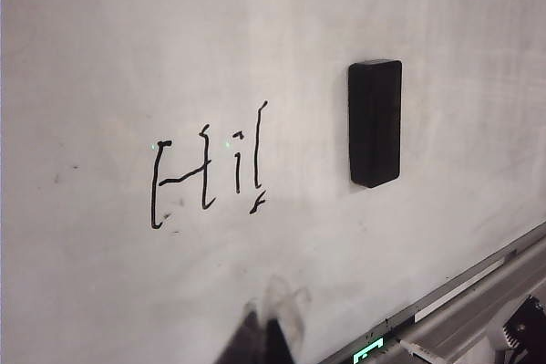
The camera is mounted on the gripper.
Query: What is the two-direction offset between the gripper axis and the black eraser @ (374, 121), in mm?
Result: right: 79 mm, down: 85 mm
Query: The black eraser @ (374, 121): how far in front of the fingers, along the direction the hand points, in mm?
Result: 307 mm
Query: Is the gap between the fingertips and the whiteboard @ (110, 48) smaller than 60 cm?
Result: yep
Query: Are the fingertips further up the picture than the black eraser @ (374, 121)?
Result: nope
